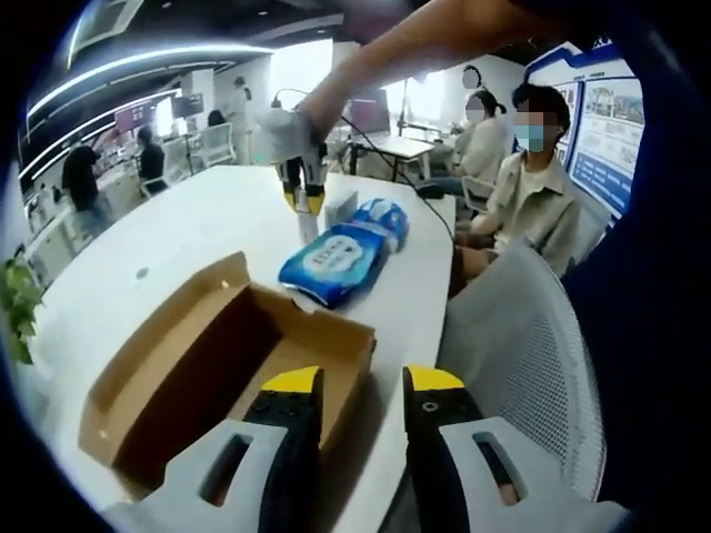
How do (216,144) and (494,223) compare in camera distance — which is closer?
(494,223)

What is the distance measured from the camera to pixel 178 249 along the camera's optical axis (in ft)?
1.411

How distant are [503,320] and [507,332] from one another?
0.059 feet

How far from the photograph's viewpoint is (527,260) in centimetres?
24.1

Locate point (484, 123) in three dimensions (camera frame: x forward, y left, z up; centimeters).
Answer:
(135.1, -90.1, 105.4)

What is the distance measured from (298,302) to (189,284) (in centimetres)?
18.7

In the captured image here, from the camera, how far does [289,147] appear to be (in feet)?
0.853

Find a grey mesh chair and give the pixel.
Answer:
[533,356]

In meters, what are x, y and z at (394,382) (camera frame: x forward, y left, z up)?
(0.257, -0.037, -0.143)

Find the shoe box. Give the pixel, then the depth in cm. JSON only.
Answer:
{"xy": [227, 362], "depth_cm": 22.0}

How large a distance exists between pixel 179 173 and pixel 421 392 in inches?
108.46

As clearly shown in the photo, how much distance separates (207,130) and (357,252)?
3.080 meters

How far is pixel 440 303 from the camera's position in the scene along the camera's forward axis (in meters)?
0.363

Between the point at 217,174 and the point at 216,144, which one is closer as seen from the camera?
the point at 217,174

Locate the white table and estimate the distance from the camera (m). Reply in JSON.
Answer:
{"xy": [201, 211], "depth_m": 0.578}

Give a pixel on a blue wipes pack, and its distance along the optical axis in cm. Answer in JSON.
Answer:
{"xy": [344, 253], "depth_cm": 38.5}

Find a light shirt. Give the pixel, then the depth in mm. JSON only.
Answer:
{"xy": [533, 200], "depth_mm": 671}

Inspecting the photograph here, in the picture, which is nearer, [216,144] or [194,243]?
[194,243]

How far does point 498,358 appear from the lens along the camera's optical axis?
21.6 cm

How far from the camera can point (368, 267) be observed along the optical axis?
369mm

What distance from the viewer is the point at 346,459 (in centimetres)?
18.1

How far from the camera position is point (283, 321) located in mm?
264
